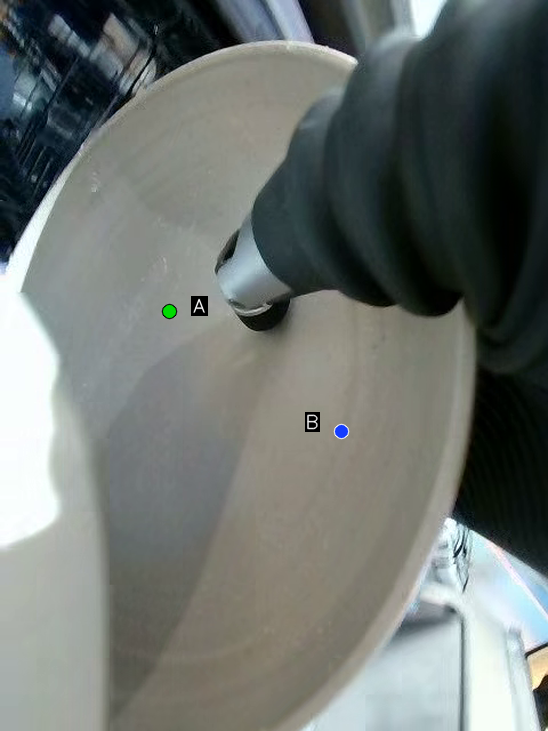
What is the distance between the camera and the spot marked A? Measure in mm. Around 179 millimetres
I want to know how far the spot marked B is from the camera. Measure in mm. Around 126 millimetres
